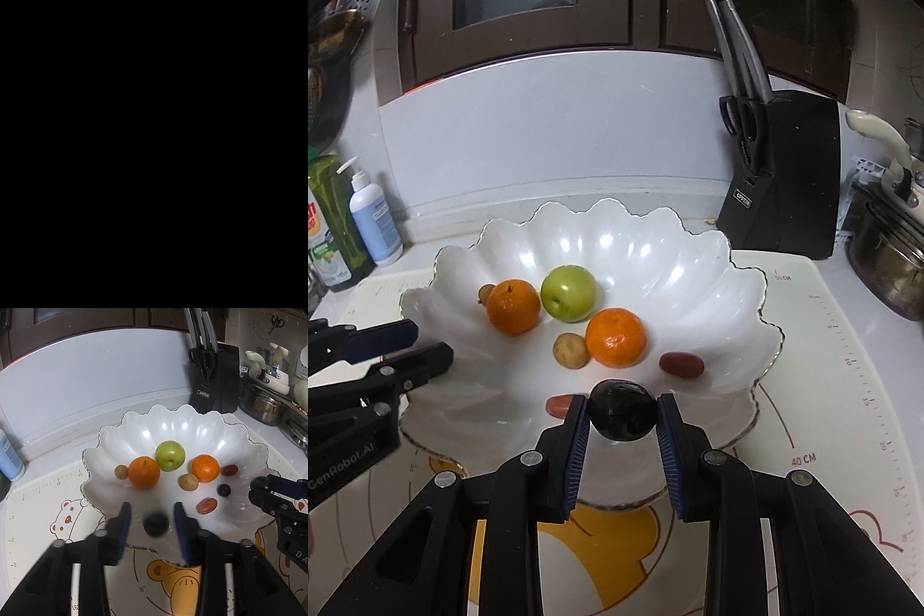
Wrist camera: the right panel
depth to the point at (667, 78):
0.29m
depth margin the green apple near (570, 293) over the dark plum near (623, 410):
0.12m
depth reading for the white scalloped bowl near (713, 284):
0.24m
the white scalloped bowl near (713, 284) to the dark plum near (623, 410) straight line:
0.17m
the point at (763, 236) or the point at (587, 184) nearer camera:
the point at (763, 236)
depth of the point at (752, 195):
0.31m
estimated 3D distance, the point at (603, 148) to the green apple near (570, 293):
0.24m
